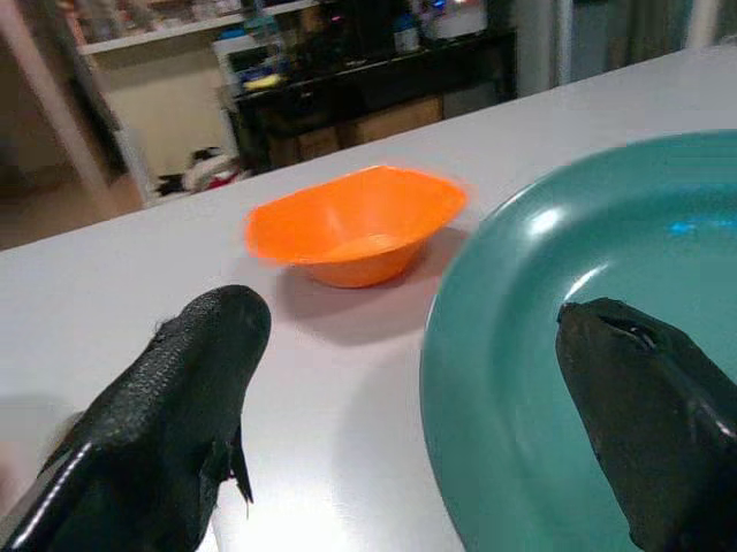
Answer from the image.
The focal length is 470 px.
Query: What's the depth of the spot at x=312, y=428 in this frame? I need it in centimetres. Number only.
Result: 26.4
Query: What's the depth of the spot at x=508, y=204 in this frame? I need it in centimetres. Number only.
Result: 19.3
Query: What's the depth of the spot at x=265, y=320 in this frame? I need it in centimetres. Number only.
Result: 9.6
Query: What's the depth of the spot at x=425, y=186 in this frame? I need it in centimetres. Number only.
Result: 41.4
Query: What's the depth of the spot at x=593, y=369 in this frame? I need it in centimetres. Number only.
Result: 8.7
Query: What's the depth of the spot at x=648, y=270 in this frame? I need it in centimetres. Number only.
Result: 18.2
